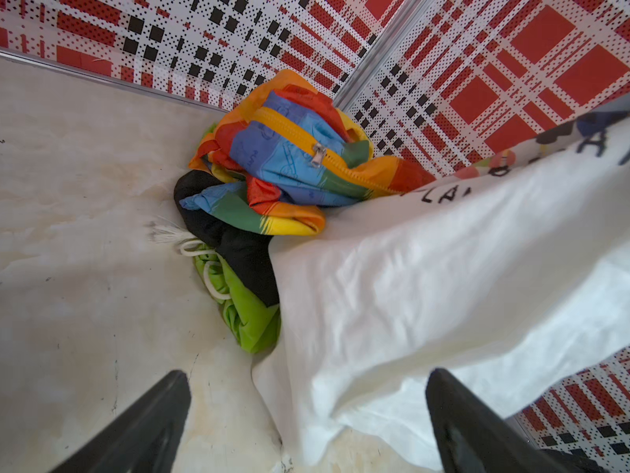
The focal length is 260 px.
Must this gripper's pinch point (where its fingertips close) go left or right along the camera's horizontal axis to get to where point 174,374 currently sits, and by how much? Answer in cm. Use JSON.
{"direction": "left", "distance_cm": 4.3}

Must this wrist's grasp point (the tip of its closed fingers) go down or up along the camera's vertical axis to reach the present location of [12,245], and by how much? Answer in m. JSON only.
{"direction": "up", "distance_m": 0.043}

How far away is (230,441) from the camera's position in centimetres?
24.2

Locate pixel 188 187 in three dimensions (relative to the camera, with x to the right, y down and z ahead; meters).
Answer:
(-0.161, -0.058, 0.329)

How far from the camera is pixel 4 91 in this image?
0.284 m

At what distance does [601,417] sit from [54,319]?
34.97 inches

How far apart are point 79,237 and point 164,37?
1.209 feet

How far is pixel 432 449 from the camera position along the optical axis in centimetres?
21.1

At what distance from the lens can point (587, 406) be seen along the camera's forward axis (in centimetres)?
55.3

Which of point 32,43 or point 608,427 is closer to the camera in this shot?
point 32,43

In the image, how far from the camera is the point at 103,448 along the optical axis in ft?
0.194

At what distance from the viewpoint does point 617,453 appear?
53.5 centimetres

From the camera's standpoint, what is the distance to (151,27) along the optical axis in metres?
0.418

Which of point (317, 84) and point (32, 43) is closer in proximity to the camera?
point (32, 43)

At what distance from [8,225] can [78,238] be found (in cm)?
4.8

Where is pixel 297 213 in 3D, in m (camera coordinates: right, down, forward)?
(-0.017, -0.020, 0.254)

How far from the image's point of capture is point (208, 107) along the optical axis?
1.761 ft

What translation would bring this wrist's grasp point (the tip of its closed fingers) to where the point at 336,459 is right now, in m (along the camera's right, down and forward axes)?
(0.028, 0.183, 0.204)

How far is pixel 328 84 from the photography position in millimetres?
720

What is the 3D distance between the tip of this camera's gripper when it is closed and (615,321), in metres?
0.166

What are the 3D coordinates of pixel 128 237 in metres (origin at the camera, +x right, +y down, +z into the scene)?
(-0.205, 0.001, 0.284)

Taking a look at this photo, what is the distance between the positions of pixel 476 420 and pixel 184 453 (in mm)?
242

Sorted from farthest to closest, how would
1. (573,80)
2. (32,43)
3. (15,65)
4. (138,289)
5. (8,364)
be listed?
(573,80)
(32,43)
(15,65)
(138,289)
(8,364)

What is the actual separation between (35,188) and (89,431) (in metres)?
0.218

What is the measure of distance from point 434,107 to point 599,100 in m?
0.281

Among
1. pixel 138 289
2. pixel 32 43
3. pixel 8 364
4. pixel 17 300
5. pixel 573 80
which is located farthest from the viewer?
pixel 573 80
